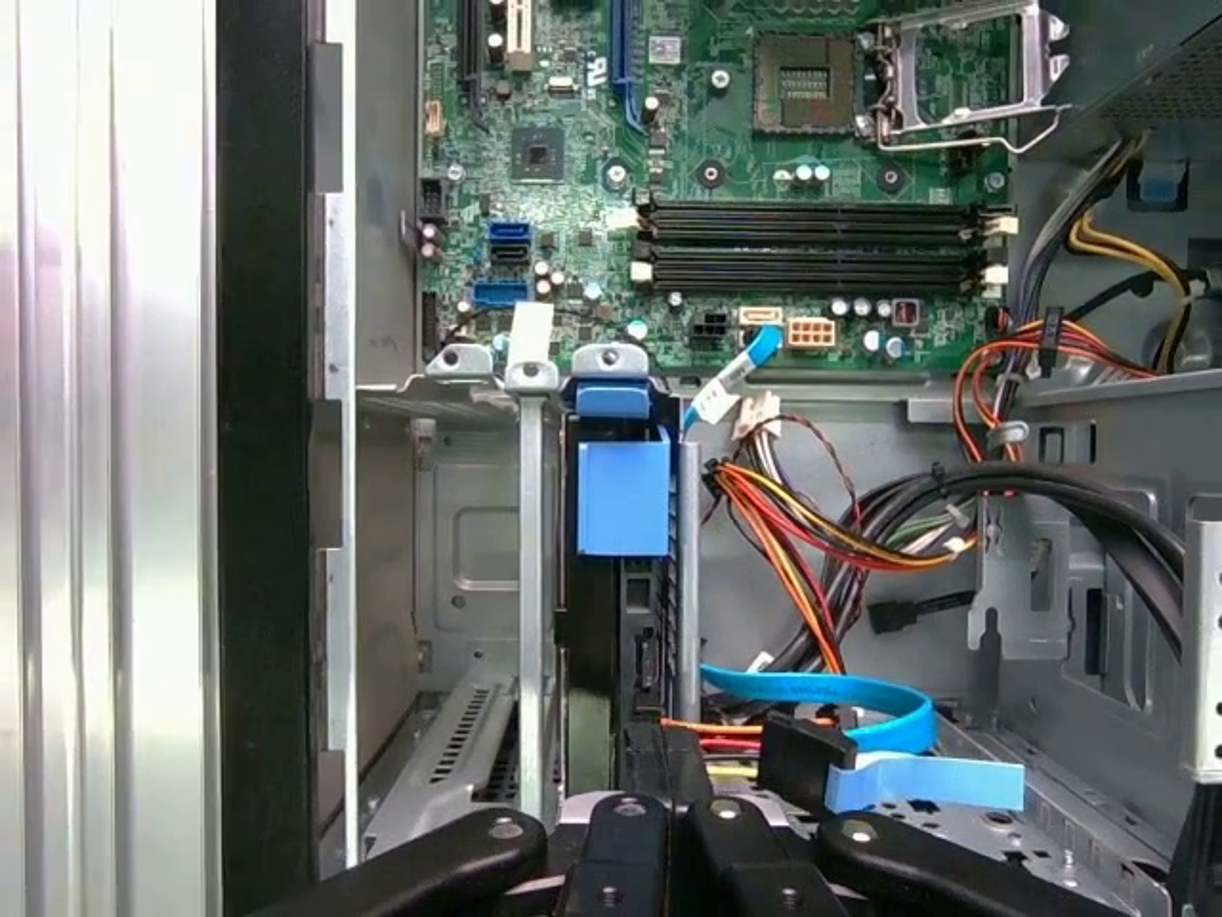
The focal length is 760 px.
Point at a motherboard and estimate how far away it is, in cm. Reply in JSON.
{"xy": [663, 170], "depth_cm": 31.5}
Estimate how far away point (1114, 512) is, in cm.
23.1
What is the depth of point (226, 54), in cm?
15.4
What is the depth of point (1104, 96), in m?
0.271
